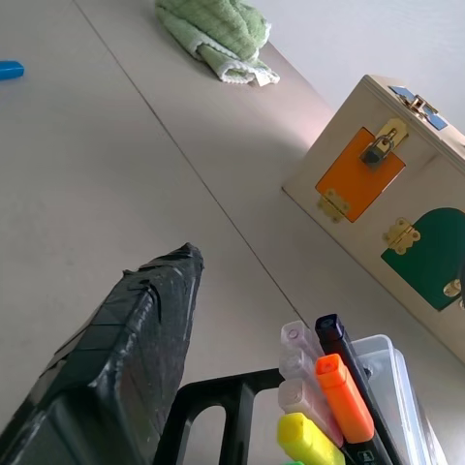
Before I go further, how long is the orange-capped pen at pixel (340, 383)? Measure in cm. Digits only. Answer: 2.7
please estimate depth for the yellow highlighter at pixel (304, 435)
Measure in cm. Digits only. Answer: 9.6
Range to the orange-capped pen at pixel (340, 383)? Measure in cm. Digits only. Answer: 10.4
